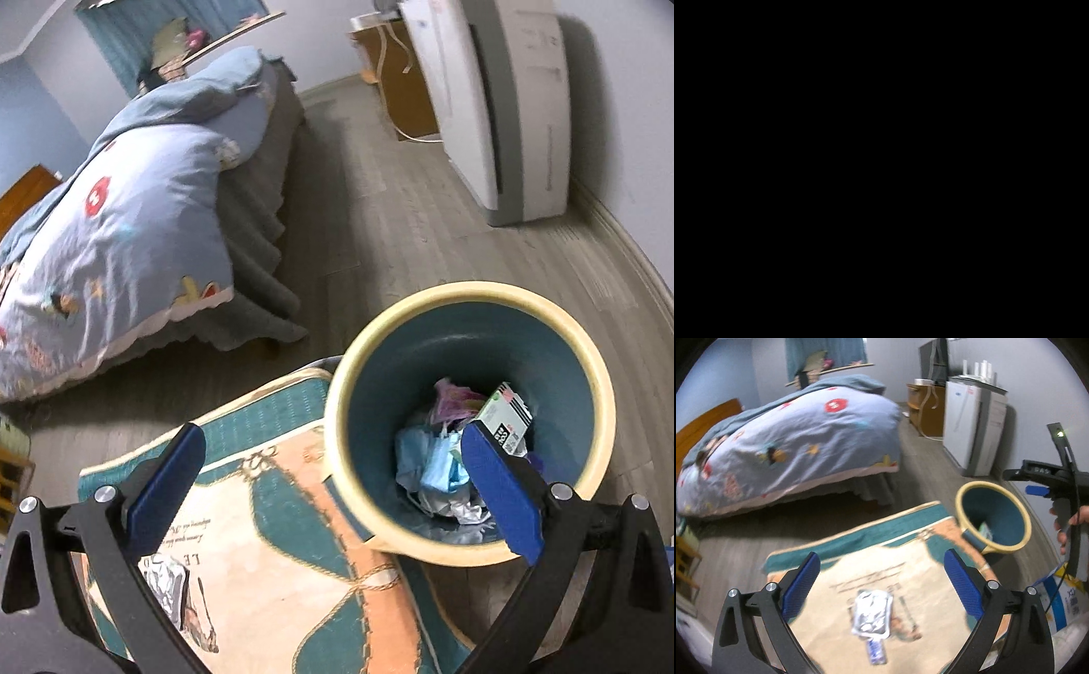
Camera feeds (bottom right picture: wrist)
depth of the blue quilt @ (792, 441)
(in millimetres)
450 mm
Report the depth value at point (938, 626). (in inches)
8.9 in
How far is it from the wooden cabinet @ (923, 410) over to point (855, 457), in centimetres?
107.0 cm
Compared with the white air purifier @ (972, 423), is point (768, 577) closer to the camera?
yes
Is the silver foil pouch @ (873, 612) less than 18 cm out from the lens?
no
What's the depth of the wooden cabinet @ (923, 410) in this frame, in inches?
45.0 in
